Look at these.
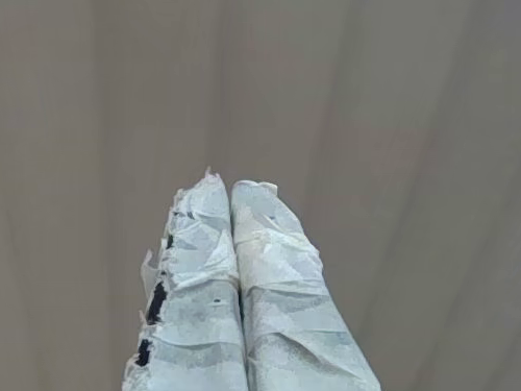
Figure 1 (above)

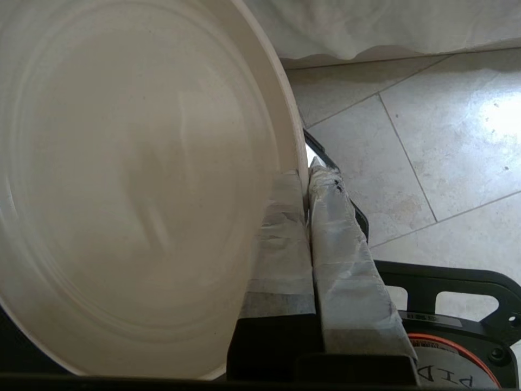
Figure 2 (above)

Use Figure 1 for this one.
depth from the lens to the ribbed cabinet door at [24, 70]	25.8 centimetres
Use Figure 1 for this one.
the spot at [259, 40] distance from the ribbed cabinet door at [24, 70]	9.1 centimetres
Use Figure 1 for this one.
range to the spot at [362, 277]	35.7 centimetres
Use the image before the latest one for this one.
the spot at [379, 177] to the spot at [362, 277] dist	6.4 centimetres
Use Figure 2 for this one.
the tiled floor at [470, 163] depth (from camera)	74.9 centimetres
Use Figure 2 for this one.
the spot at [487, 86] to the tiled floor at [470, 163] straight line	16.6 centimetres
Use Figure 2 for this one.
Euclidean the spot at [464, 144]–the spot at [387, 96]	20.2 centimetres
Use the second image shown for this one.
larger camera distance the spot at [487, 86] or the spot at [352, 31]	the spot at [487, 86]
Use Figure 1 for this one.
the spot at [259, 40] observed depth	26.6 centimetres
